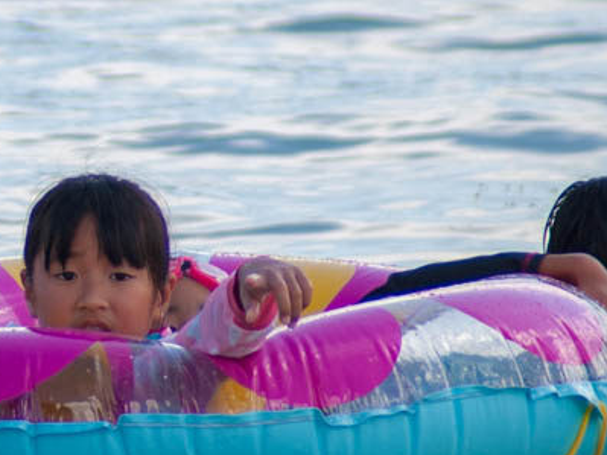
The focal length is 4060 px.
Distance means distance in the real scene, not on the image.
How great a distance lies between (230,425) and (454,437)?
497 millimetres

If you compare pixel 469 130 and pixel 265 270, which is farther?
pixel 469 130

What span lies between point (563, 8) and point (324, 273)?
12200 mm

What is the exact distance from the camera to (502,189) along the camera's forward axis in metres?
15.1

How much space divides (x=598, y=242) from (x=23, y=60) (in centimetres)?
1071

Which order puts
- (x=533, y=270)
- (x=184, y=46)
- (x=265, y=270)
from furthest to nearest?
(x=184, y=46) > (x=533, y=270) > (x=265, y=270)

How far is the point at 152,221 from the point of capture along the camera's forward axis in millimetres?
8682

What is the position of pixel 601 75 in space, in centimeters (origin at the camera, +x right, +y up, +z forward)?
(139, 71, 1895)

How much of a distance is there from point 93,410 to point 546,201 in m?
6.80

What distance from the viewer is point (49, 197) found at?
875cm

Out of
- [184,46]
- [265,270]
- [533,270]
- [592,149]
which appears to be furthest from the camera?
[184,46]

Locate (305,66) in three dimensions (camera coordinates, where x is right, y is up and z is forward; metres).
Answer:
(0.01, 0.78, 19.65)

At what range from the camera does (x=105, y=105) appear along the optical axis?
1781cm

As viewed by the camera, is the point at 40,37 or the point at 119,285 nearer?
the point at 119,285

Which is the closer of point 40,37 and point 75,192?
point 75,192

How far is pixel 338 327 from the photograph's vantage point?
27.3 feet

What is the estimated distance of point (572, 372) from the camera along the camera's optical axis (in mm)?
8386

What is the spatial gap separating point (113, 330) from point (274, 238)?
5093mm

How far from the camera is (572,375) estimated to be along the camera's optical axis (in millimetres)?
8386

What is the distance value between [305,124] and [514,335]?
894cm

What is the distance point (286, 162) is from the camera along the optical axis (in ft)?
52.7

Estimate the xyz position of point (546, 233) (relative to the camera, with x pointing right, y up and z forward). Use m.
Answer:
(0.58, -0.01, 9.78)

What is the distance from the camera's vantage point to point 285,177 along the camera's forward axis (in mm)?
15574
